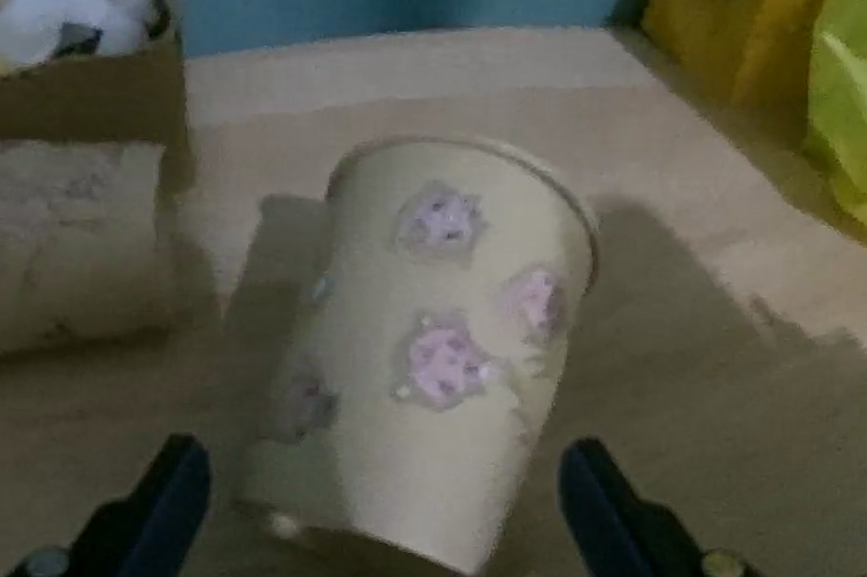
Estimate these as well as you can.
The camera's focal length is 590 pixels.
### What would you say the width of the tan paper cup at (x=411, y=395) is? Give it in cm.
Approx. 5.2 cm.

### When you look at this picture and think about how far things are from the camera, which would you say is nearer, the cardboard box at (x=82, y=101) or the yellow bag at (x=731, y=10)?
The cardboard box.

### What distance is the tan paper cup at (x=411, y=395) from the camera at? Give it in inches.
Approx. 3.8 in.

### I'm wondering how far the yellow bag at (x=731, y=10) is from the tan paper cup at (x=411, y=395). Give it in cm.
Approx. 29.9 cm.

